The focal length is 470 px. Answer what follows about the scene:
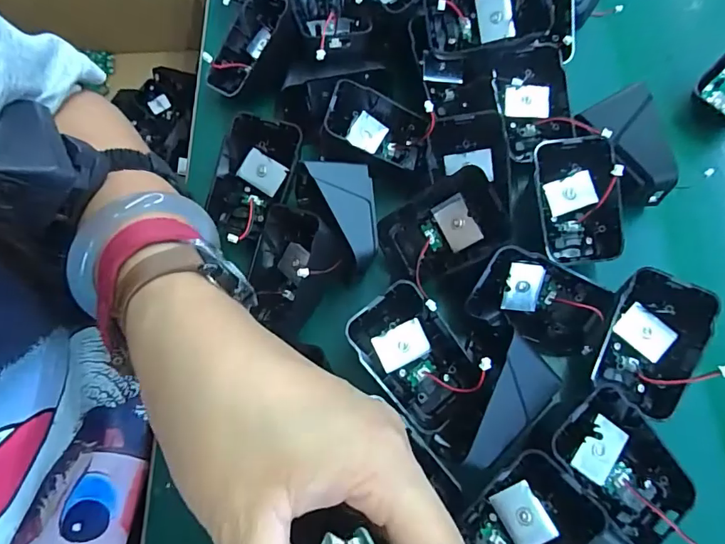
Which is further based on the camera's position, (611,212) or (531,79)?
(531,79)

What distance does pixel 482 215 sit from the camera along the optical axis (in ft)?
0.786

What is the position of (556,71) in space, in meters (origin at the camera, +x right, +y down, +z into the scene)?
(0.119, -0.123, 0.288)

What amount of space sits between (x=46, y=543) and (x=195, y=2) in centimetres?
69.9

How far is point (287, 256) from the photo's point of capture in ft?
0.878

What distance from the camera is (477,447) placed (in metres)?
0.208

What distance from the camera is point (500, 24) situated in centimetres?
28.1

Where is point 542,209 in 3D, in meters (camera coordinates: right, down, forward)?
(0.104, -0.036, 0.272)

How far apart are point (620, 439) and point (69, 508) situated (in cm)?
26.2

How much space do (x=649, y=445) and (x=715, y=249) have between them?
150 millimetres

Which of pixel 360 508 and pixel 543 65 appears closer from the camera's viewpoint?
pixel 360 508

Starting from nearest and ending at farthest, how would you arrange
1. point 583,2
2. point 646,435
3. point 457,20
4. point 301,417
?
point 301,417 → point 646,435 → point 457,20 → point 583,2

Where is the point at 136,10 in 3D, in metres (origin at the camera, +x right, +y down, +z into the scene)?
(-0.329, -0.380, 0.682)

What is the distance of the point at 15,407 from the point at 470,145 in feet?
0.802

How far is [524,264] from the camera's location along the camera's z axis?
0.813ft

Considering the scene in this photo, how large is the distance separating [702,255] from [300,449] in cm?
28.9

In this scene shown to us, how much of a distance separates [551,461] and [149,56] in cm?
80.8

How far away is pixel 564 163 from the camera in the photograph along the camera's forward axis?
265 millimetres

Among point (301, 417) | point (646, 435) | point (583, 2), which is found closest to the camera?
point (301, 417)

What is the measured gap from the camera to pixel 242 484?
0.441 ft

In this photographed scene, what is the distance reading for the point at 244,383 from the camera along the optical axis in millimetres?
144

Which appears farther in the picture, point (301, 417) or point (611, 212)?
point (611, 212)

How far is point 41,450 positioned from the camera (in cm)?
18.3
